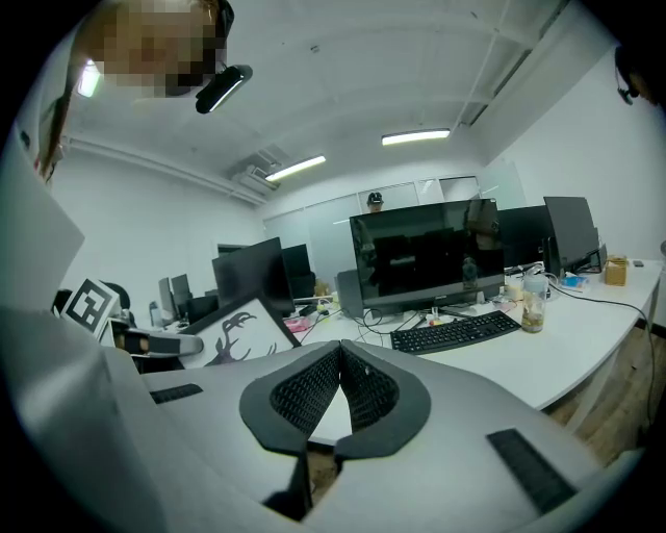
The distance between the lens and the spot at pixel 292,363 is 0.07m.
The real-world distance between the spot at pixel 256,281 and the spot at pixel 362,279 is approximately 0.54m.
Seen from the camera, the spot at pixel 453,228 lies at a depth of 0.50m.
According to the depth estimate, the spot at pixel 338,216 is 3.26m from the camera.
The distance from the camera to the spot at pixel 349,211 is 3.19m.
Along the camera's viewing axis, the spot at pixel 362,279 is 0.59m out.
